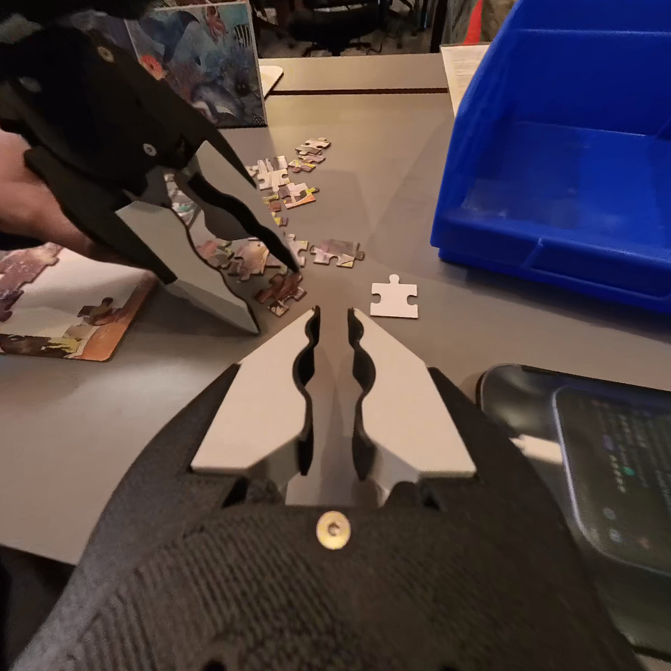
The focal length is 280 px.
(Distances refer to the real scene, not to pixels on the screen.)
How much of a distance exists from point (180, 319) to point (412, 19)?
4.561 metres

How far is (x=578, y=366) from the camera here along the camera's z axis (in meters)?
0.176

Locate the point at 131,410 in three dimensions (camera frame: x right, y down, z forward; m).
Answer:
(-0.131, 0.048, 0.181)

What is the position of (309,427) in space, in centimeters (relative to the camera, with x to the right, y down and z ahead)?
(-0.7, 2.4, 7.3)

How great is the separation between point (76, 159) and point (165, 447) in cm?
14.2

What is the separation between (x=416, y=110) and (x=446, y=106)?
4.1 centimetres

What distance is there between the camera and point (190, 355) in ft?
0.655

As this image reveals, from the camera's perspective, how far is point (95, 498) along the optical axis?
0.155 metres

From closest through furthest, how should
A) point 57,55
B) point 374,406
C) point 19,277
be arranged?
point 374,406
point 57,55
point 19,277

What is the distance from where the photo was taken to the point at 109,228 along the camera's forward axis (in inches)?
5.39

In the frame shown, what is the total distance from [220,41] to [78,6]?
35.6cm

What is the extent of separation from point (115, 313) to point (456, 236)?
0.864 ft

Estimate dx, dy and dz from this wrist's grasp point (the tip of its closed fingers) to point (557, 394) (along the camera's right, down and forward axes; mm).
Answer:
(121, 46, 1)

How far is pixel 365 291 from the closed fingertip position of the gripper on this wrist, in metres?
0.074

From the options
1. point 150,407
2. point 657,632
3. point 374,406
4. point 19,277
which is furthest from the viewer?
point 19,277

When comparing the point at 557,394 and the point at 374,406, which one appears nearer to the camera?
the point at 374,406

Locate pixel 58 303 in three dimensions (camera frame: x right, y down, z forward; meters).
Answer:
(-0.231, -0.027, 0.235)

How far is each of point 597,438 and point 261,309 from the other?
21.6cm

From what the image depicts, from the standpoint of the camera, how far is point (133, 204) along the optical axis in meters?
0.144

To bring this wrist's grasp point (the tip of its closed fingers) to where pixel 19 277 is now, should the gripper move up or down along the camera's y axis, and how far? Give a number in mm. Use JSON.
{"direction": "up", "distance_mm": 38}

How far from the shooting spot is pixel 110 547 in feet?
0.167

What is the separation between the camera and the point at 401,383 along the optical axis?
0.285ft

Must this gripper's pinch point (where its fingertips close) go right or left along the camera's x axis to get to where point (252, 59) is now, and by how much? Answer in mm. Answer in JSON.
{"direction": "left", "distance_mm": 100}

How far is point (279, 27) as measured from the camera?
2.775 m

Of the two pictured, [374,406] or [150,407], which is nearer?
[374,406]

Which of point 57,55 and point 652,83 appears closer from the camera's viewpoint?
point 57,55

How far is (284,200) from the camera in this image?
0.953ft
